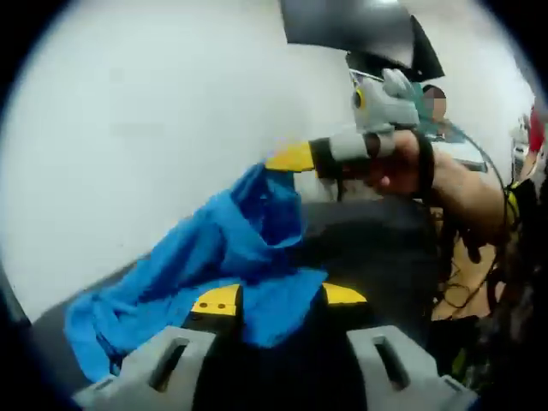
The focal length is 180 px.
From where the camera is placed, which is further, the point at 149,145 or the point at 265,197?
the point at 149,145

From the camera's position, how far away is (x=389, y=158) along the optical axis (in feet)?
0.499

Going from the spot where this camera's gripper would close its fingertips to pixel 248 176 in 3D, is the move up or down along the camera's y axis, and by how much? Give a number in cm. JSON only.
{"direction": "up", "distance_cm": 8.1}

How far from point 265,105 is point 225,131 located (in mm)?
308

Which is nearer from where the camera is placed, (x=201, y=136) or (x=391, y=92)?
(x=391, y=92)

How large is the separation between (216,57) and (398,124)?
92.2 centimetres

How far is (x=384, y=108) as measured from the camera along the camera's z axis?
0.465 feet

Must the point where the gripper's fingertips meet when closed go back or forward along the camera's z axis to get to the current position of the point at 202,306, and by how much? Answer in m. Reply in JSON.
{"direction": "back", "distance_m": 0.048}

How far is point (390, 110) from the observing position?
13.9cm

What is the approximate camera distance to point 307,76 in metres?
1.161

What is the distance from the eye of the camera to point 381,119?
0.483 feet

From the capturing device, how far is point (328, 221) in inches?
14.35

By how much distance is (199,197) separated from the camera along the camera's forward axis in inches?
25.96

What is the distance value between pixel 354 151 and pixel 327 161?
0.088 feet

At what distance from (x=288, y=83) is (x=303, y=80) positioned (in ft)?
0.688

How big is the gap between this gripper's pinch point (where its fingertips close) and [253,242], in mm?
69

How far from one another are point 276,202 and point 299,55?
1.524 metres

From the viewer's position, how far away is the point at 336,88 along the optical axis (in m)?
1.517

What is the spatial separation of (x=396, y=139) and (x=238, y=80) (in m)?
0.891

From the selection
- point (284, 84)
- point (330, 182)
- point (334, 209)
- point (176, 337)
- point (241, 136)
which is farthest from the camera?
point (330, 182)

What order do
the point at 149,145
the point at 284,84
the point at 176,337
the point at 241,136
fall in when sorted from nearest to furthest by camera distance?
the point at 176,337 → the point at 149,145 → the point at 241,136 → the point at 284,84

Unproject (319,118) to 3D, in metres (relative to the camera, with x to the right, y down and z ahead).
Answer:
(0.318, -0.669, 1.249)

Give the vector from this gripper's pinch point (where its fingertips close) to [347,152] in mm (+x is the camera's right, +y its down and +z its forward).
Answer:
(63, -97, 22)

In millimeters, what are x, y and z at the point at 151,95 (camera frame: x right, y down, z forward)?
(-482, -420, 465)

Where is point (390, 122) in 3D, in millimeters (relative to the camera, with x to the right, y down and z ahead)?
(112, -84, 142)

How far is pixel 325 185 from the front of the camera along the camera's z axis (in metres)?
1.336

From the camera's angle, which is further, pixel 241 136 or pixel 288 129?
pixel 288 129
